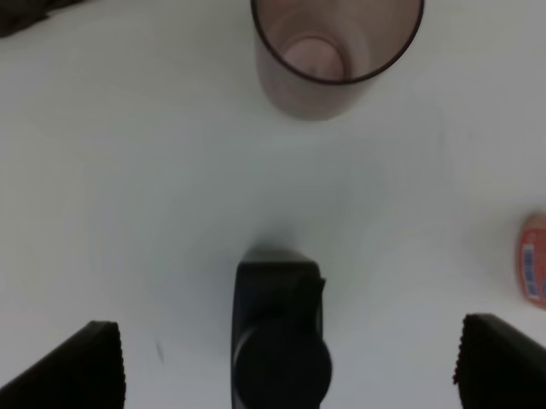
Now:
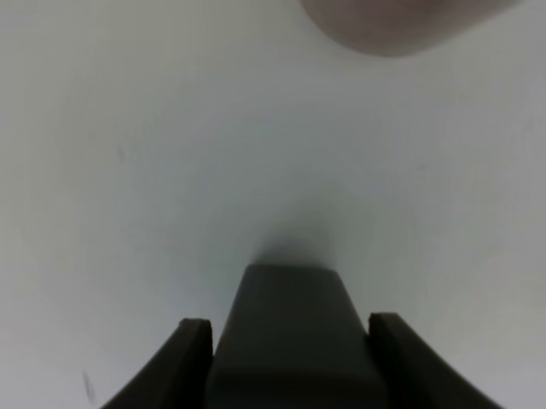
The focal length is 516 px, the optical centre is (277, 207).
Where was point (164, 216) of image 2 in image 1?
[214, 236]
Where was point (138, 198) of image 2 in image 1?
[198, 228]
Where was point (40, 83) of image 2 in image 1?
[140, 169]
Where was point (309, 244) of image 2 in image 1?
[299, 243]
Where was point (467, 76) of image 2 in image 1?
[373, 140]
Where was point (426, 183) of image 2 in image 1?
[360, 201]
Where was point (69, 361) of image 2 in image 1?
[165, 330]
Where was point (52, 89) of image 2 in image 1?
[147, 172]
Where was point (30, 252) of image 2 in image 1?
[138, 266]
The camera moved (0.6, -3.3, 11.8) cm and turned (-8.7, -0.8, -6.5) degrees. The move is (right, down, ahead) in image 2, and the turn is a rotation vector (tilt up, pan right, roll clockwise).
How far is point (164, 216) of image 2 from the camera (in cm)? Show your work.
Same point in image 1: (214, 236)
Lens distortion: small
Without the rotation = (214, 236) rotated by (8.7, 0.8, 6.5) degrees = (223, 151)
Disparity in y = 151 - 216 = -65 px
Pixels from centre = 151 - 207 = -56 px
Depth = (focal length * move down - pixels from centre * move ahead) / disparity = (516 * (-3.3) - (-56) * 11.8) / (-65) = (-1702.8 - (-660.8)) / (-65) = -1042 / (-65) = 16.0 cm
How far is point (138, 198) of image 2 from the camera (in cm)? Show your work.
Same point in image 1: (198, 228)
Lens distortion: small
Without the rotation = (198, 228) rotated by (8.7, 0.8, 6.5) degrees = (207, 141)
Disparity in x = 207 - 138 = 69 px
Pixels from centre = 207 - 277 = -70 px
Depth = (focal length * move right - pixels from centre * move ahead) / disparity = (516 * 0.6 - (-70) * 11.8) / 69 = (309.6 - (-826)) / 69 = 1135.6 / 69 = 16.5 cm
